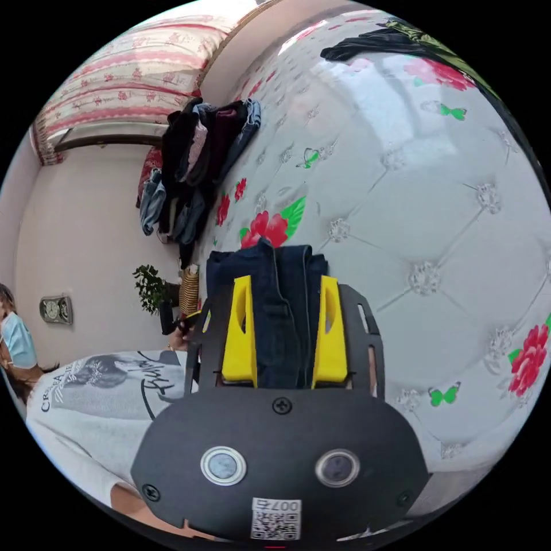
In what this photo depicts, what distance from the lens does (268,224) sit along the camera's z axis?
29.8 cm

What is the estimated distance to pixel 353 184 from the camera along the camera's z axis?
0.533ft

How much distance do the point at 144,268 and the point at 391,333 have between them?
4.008 feet

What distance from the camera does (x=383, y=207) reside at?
13.8 centimetres

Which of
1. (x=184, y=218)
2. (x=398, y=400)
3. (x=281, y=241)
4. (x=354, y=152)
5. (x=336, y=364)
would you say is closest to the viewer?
(x=336, y=364)

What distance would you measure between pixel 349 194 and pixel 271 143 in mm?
276

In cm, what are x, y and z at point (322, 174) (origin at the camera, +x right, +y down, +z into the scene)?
(6.6, -15.3, 19.7)

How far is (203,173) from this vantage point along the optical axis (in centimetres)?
47.7

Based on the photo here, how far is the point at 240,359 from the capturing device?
65 millimetres

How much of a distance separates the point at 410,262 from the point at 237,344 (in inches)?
6.27

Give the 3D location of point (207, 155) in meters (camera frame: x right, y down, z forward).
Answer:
(-0.240, -0.430, 0.428)

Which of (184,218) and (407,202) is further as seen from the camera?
(184,218)

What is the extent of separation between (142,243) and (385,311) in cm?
171.7

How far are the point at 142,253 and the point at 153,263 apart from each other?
0.483 feet

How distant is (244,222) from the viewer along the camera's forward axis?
37.7cm

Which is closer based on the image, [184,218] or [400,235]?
[400,235]

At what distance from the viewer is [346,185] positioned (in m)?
0.170

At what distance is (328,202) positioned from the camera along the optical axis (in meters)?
0.193

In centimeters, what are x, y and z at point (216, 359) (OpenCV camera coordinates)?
(-2.7, 3.5, 6.4)

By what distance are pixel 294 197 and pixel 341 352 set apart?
0.244 meters

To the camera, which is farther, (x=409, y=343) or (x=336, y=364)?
(x=409, y=343)

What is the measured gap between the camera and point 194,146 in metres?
0.386

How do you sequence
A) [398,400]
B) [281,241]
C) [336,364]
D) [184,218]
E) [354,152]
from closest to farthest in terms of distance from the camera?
[336,364] < [398,400] < [354,152] < [281,241] < [184,218]
